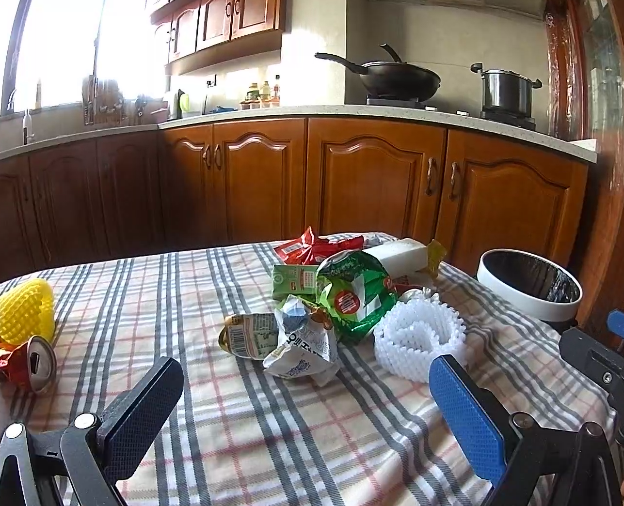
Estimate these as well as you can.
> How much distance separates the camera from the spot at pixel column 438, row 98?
about 47 inches
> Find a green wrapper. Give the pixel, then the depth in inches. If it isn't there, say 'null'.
column 358, row 300, 12 inches
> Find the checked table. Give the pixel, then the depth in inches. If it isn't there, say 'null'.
column 270, row 463, 6 inches
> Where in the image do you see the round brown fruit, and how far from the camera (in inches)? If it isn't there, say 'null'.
null
